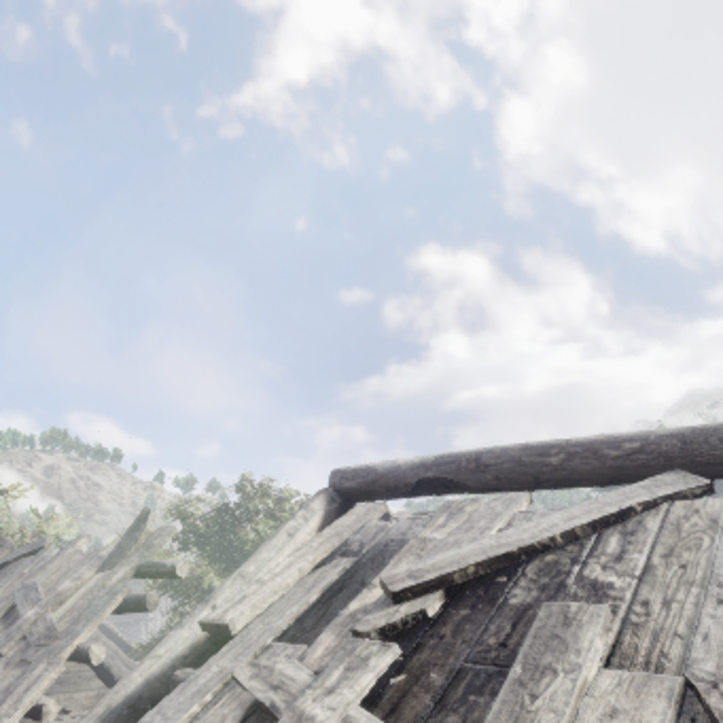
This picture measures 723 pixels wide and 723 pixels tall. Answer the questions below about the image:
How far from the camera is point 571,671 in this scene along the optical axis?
381 cm

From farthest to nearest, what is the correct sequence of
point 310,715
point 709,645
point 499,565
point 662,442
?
1. point 662,442
2. point 499,565
3. point 310,715
4. point 709,645

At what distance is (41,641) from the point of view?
8.12 meters

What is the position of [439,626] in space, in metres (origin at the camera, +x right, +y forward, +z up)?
(0.46, 4.79, -1.73)

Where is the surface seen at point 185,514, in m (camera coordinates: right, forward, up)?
(-7.63, 28.61, -6.46)

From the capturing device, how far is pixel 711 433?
5.97 metres

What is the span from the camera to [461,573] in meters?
5.11

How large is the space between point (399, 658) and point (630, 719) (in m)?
1.50

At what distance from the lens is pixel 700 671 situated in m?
3.65

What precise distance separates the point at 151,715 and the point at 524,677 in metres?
2.53

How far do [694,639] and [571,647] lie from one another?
1.92 ft

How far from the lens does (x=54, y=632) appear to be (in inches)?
322

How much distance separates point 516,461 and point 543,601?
238 centimetres

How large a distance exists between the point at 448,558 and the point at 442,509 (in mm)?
1362

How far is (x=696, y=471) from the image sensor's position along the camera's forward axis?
19.8 feet

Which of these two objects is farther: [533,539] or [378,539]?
[378,539]

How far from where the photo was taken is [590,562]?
197 inches

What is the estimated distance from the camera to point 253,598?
5.83 metres

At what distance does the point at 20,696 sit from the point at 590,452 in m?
6.24

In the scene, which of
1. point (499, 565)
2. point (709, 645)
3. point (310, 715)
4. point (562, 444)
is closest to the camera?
point (709, 645)

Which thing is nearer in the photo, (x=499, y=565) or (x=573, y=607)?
(x=573, y=607)

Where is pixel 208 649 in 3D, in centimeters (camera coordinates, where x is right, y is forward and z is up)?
(-146, 640, -265)

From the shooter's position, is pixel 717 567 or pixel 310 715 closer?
pixel 310 715
